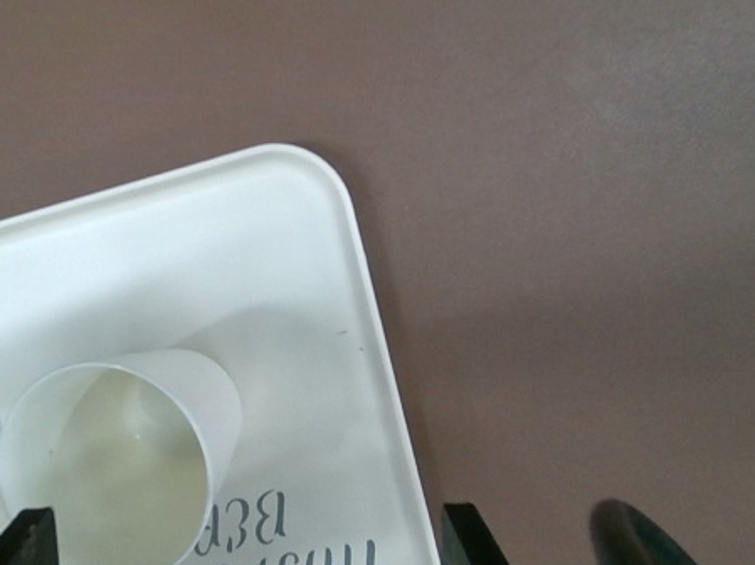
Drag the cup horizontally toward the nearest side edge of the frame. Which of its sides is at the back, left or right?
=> Right
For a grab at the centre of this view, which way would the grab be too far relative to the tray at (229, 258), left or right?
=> Right
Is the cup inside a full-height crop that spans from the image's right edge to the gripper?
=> No
